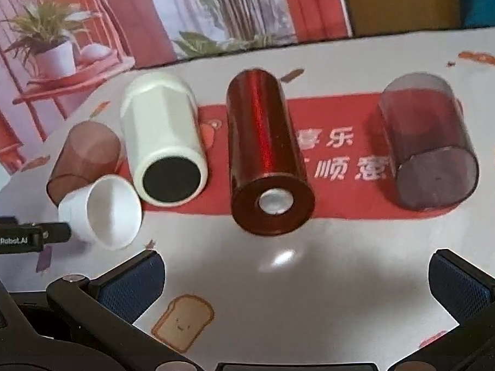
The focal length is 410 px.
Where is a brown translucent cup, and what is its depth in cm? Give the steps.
Position in the image: (435, 168)
Edges: (388, 148), (467, 132)
Size in pixels = √((467 - 388)² + (148 - 132)²) = 81 px
Physical size ≈ 5.8 cm
Depth = focal length · physical size / size in pixels = 410 · 5.8 / 81 = 29.4 cm
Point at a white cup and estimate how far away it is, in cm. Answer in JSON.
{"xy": [102, 212], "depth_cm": 34.5}
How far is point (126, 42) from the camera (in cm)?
86.7
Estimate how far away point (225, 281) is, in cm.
29.6
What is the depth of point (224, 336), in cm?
25.9
